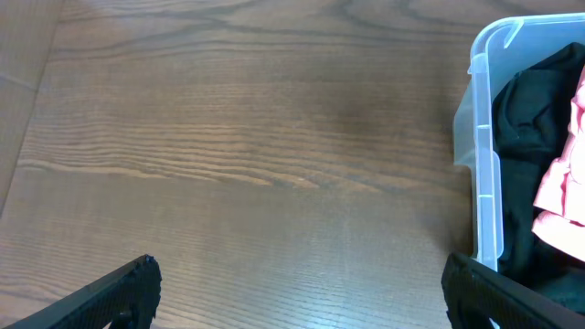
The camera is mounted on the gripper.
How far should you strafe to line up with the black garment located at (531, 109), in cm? 20 cm to the right
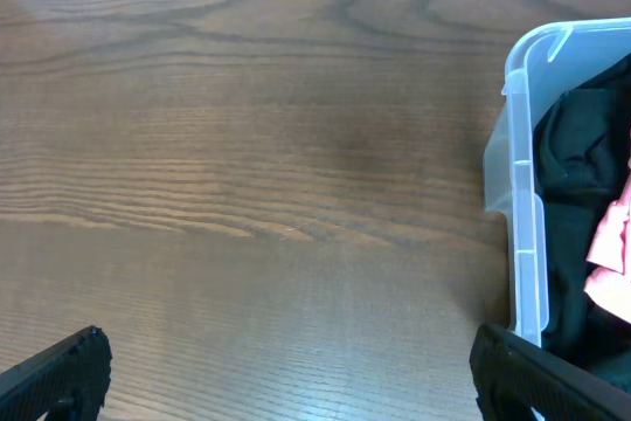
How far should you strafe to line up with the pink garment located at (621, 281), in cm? 21 cm to the right
